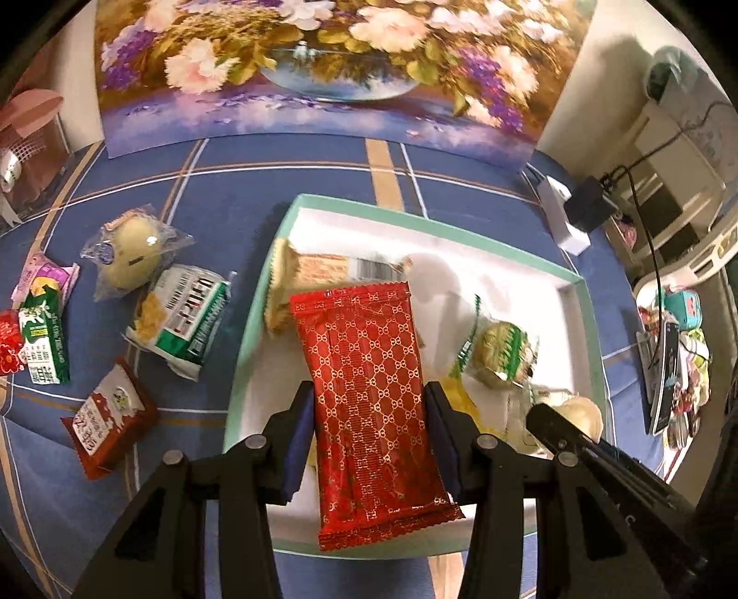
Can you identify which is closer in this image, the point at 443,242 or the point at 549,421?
the point at 549,421

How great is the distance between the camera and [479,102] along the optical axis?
249mm

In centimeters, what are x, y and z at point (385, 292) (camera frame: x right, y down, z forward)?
(0.7, -0.9, 11.5)

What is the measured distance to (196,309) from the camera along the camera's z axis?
0.149m

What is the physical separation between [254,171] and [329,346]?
22.1cm

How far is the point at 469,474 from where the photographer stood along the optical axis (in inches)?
2.56

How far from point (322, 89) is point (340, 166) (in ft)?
0.323

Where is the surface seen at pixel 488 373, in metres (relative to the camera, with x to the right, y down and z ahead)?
(0.083, 0.040, 0.181)

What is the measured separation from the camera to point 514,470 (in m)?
0.060

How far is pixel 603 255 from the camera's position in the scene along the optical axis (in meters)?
0.323

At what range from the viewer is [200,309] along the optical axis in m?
0.150

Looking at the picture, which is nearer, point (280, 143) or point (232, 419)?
point (232, 419)

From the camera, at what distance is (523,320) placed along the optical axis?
0.228 m

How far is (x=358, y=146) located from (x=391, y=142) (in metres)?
0.047

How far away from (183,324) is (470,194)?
0.991 feet

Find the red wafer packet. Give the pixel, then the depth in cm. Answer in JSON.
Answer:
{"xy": [369, 396], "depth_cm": 10.4}

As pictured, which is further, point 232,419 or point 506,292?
point 506,292

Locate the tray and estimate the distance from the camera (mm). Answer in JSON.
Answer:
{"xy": [351, 205], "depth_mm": 201}

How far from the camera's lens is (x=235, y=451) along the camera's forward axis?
0.225 ft
